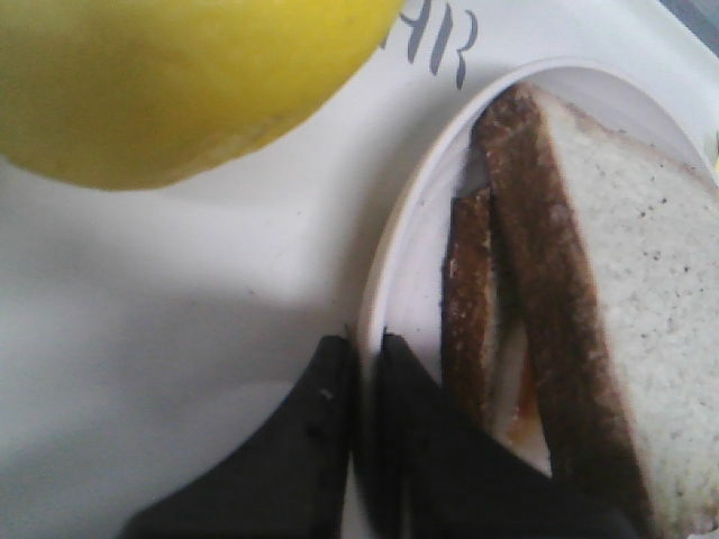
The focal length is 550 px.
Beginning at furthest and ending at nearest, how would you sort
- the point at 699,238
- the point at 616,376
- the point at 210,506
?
the point at 699,238 → the point at 616,376 → the point at 210,506

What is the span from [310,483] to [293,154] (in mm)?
90

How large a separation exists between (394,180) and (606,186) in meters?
0.057

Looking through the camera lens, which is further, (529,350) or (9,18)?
(529,350)

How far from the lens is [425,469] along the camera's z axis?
7.0 cm

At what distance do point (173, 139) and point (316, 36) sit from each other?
0.026 m

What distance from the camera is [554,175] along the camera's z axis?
138mm

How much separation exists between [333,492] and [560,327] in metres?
0.073

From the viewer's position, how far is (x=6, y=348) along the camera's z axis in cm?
9.7

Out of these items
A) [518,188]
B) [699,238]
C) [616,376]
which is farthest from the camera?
[699,238]

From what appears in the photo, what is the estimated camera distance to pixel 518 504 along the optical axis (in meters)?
0.062

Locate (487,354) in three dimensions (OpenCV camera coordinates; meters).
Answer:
(0.032, 0.028, 0.141)

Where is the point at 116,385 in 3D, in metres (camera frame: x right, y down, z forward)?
(-0.047, 0.027, 0.107)

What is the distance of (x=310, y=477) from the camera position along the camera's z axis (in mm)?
68

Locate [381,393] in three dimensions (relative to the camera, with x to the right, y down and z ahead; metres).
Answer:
(0.004, 0.029, 0.108)

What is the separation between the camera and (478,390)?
139 millimetres

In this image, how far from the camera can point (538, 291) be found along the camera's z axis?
13.5cm

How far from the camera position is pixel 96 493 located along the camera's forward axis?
103 mm

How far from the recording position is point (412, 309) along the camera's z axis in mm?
147

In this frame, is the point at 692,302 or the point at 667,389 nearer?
the point at 667,389

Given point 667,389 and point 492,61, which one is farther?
point 492,61

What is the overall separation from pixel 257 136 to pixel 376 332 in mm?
48
